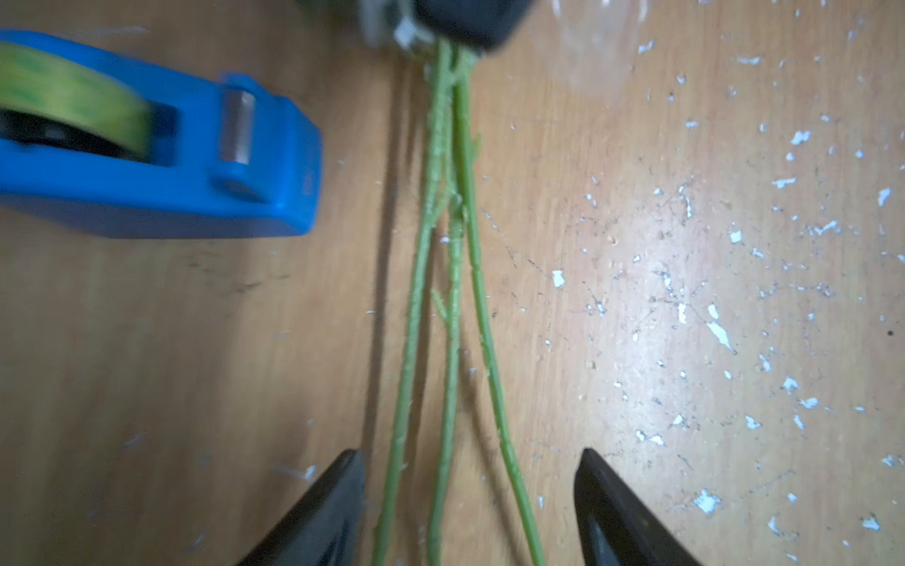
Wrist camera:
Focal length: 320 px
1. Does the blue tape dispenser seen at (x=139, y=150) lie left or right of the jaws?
left
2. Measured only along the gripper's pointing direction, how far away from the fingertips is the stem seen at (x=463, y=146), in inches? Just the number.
4.1
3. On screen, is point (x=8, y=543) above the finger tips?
no
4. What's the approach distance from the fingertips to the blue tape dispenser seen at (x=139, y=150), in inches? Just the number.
2.4
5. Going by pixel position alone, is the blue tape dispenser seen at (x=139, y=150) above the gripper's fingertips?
yes
